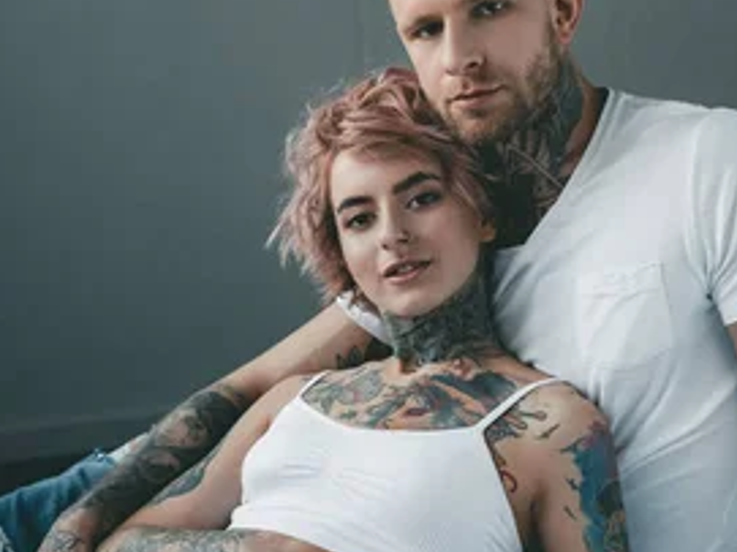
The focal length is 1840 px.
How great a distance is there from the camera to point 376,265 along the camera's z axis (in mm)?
1996

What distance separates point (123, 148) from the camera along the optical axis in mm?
4103

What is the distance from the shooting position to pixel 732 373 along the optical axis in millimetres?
1944

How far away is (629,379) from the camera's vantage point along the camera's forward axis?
1.93 metres

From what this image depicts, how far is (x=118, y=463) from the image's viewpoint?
7.51 ft

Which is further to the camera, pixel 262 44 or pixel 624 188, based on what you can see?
pixel 262 44

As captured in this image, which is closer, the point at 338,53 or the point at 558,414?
the point at 558,414

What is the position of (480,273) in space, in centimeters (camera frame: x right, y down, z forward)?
(12, 0, 203)

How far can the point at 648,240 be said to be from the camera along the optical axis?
1912 mm

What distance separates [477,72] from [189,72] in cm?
220

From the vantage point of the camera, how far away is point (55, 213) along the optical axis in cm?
410

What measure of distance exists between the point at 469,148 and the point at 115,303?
228 cm

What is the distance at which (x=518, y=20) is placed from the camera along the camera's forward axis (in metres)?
1.99

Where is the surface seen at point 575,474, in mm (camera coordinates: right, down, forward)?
(205, 197, 1838)

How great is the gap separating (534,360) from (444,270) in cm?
14

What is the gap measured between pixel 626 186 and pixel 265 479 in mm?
505

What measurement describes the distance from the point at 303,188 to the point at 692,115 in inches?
17.2

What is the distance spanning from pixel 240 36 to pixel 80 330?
755 millimetres

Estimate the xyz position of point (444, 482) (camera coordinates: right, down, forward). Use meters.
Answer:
(0.08, 0.21, 1.86)

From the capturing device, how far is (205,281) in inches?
165

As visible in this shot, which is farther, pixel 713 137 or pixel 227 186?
pixel 227 186
